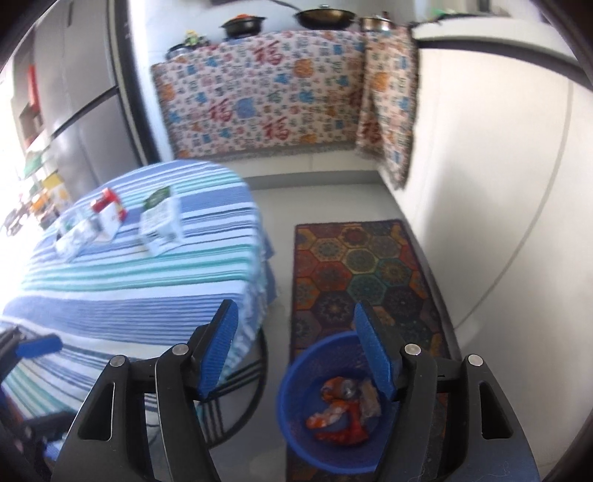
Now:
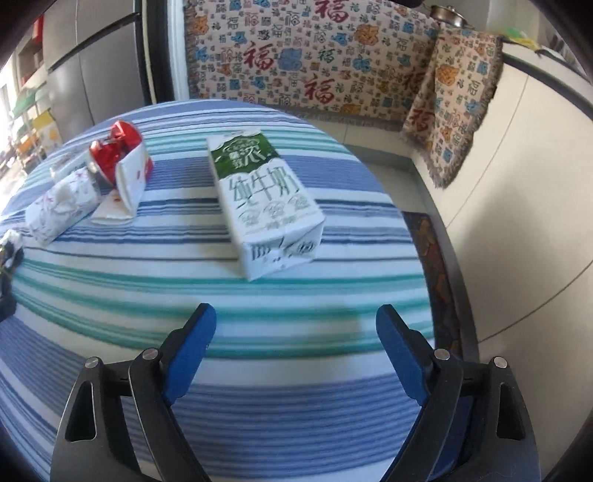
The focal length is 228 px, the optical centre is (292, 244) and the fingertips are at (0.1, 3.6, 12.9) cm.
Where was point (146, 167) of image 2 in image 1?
[121, 213]
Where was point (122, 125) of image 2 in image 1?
[108, 190]
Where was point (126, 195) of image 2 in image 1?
[105, 229]
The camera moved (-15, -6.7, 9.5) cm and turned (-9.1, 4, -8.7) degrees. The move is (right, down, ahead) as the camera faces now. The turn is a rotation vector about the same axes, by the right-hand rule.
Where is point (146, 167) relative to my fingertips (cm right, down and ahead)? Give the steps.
In image 1: (121, 213)
Lens distortion: too large to triangulate
Depth ≈ 16.6 cm
Right of the camera ≈ -13.1 cm
Down from the camera ≈ -6.9 cm
Offset = (right, down, depth) - fingertips = (-13.1, -6.9, 16.6) - (0.1, 3.6, 12.9) = (-13.2, -10.5, 3.7) cm
Between the fingers? no
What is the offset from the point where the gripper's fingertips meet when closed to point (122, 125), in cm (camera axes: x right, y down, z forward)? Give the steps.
In image 1: (108, 190)
Lens distortion: too large to triangulate
Depth ≈ 14.8 cm
Right of the camera ≈ -16.1 cm
Down from the camera ≈ -11.2 cm
Offset = (right, down, depth) - fingertips = (-16.1, -11.2, 14.8) - (0.1, 3.6, 12.9) = (-16.2, -14.8, 1.9) cm
Between the fingers? no
